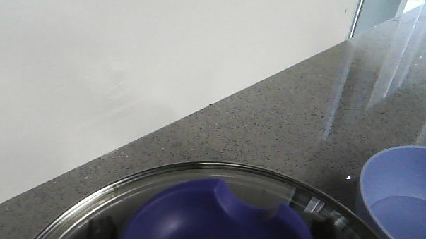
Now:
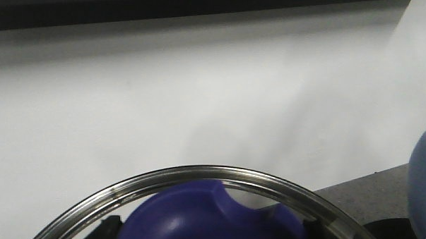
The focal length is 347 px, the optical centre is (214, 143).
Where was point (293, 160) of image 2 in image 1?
[82, 104]
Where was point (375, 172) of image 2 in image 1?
[210, 104]
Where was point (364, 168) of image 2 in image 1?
[195, 99]
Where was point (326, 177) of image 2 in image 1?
[145, 119]
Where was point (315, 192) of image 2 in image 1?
[134, 140]
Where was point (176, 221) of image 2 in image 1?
moved
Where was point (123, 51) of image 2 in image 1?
out of view
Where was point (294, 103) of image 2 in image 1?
[44, 15]
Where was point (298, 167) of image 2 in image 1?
[95, 113]
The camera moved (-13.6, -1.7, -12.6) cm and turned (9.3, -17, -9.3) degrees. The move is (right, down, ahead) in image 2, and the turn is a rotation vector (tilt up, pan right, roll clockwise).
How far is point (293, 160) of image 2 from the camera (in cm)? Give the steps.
Same point in image 1: (82, 104)
Lens distortion: small
Without the rotation = (82, 104) rotated by (-9.3, 17, 9.3) degrees = (194, 150)
Parallax in x = 194 - 293 = -99 px
Pixels from centre = 194 - 214 = -20 px
Depth = (focal length * move right - pixels from centre * move ahead) / parallax = (347 * (-13.6) - (-20) * (-12.6)) / (-99) = (-4719.2 - 252) / (-99) = -4971.2 / (-99) = 50.2 cm
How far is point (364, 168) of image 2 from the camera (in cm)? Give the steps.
Same point in image 1: (195, 99)
Lens distortion: small
Without the rotation = (195, 99) rotated by (-9.3, 17, 9.3) degrees = (302, 161)
Parallax in x = 302 - 364 = -62 px
Pixels from centre = 302 - 214 = 88 px
Depth = (focal length * move right - pixels from centre * move ahead) / parallax = (347 * (-13.6) - 88 * (-12.6)) / (-62) = (-4719.2 - (-1108.8)) / (-62) = -3610.4 / (-62) = 58.2 cm
